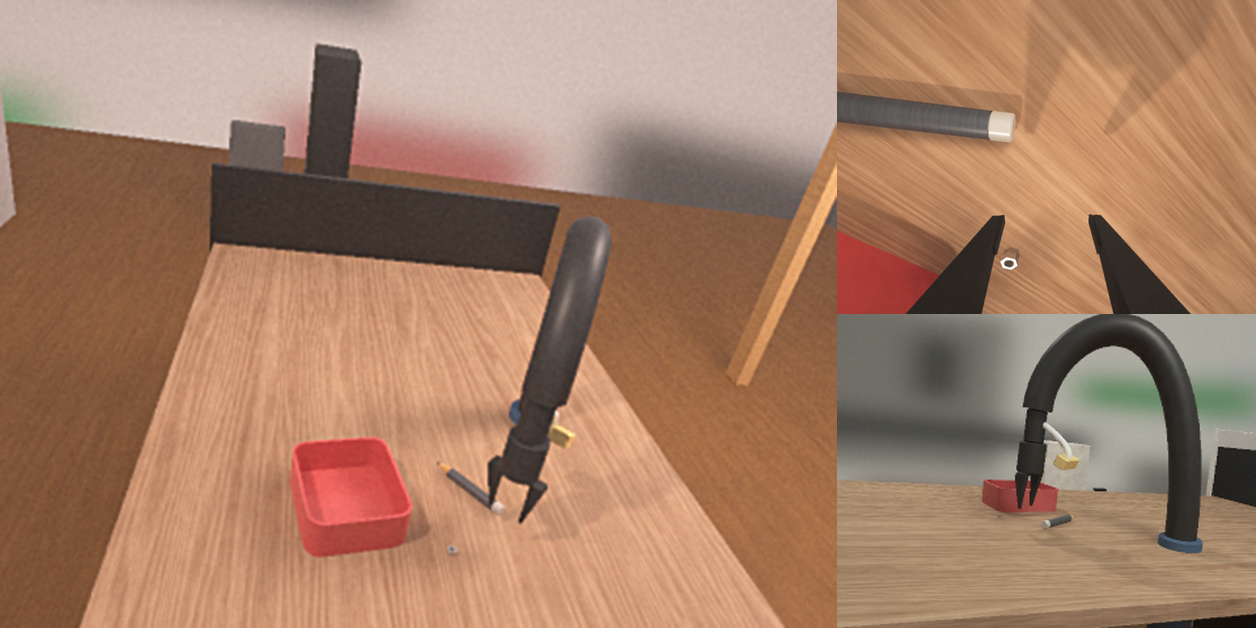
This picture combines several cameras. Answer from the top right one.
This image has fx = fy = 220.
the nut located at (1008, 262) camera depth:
0.196 metres
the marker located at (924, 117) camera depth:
0.127 metres
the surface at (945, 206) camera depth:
0.174 metres
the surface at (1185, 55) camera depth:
0.130 metres
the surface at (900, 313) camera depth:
0.168 metres
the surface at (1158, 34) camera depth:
0.125 metres
